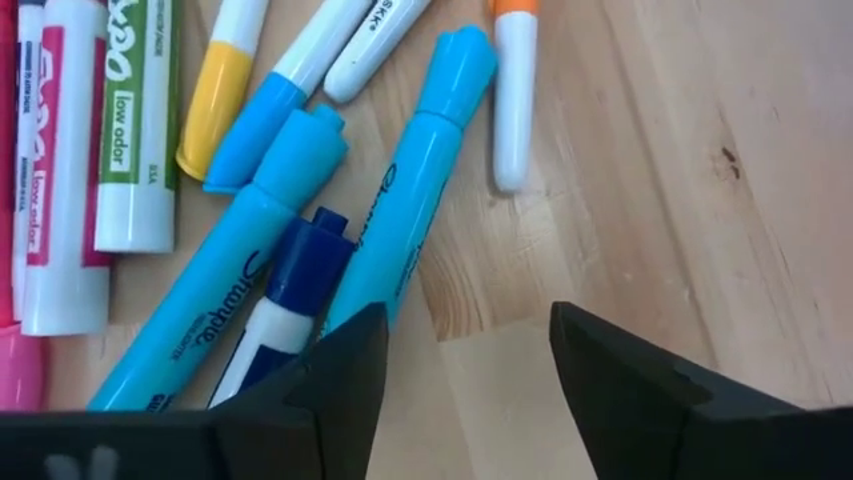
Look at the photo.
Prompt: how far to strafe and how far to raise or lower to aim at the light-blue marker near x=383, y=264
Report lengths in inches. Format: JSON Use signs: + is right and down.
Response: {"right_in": -0.9, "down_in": -0.4}

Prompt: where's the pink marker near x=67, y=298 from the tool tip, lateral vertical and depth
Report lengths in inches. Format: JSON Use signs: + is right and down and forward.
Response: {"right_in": -4.1, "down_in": -0.2, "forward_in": 0.1}

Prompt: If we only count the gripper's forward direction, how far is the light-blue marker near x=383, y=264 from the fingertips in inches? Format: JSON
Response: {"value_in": 0.3}

